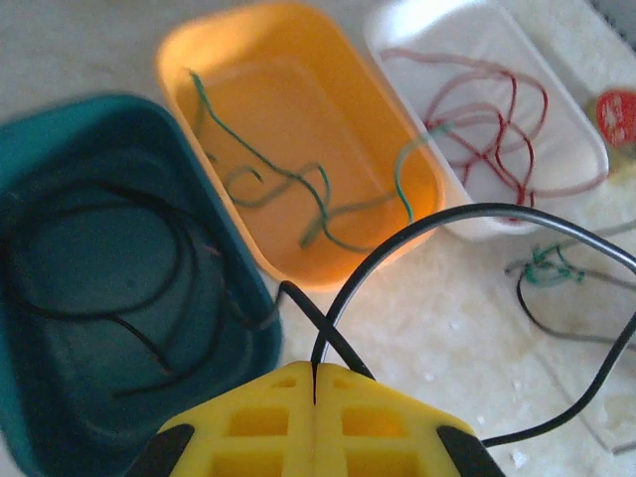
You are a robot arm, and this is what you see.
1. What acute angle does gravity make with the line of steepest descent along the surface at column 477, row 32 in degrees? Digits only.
9
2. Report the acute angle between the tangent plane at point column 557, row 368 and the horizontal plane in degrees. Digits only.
0
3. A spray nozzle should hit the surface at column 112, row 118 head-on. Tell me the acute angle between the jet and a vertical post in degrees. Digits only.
79
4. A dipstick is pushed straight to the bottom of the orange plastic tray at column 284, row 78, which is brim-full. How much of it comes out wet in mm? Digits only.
62
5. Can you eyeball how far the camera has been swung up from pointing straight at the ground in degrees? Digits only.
21
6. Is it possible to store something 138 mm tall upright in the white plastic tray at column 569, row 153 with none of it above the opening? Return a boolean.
False
